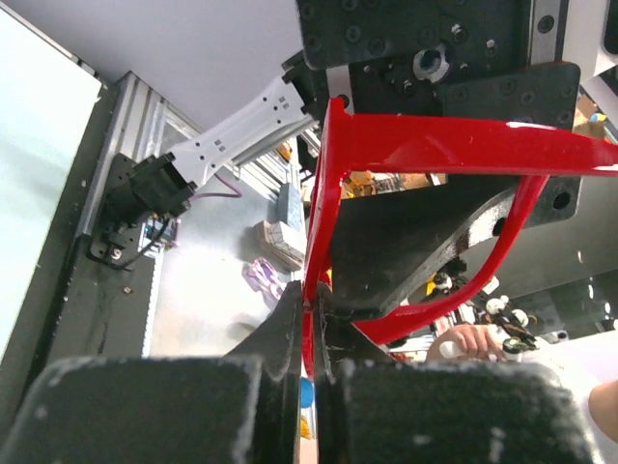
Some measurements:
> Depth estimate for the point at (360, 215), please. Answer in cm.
13.9 centimetres.
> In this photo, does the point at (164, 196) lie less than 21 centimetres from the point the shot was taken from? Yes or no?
No.
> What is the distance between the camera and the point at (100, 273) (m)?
0.525 metres.
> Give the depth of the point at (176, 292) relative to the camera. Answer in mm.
627 millimetres.
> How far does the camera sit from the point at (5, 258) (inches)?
17.2 inches.
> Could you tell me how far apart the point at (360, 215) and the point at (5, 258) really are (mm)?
480 millimetres.
